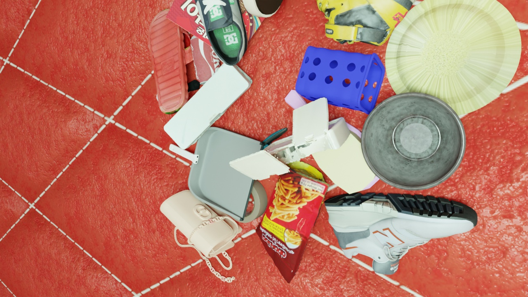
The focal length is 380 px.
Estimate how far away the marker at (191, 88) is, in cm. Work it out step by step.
Edge pixels: (156, 98), (200, 83)
Real span across the line of sight ≈ 10.4 cm
Span in the image = √((200 - 156)² + (98 - 83)²) = 46 px
Distance from the camera = focal length · real span / span in the image = 380 · 10.4 / 46 = 85.9 cm
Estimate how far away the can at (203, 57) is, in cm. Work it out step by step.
Edge pixels: (195, 36), (203, 84)
Real span across the line of sight ≈ 10.3 cm
Span in the image = √((203 - 195)² + (84 - 36)²) = 49 px
Distance from the camera = focal length · real span / span in the image = 380 · 10.3 / 49 = 79.9 cm
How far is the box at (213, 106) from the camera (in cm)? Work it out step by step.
Edge pixels: (242, 70), (173, 140)
Real span across the line of sight ≈ 19.8 cm
Span in the image = √((242 - 173)² + (140 - 70)²) = 98 px
Distance from the camera = focal length · real span / span in the image = 380 · 19.8 / 98 = 76.8 cm
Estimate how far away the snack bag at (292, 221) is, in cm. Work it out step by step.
Edge pixels: (311, 166), (274, 263)
Real span across the line of sight ≈ 20.0 cm
Span in the image = √((311 - 274)² + (263 - 166)²) = 104 px
Distance from the camera = focal length · real span / span in the image = 380 · 20.0 / 104 = 73.1 cm
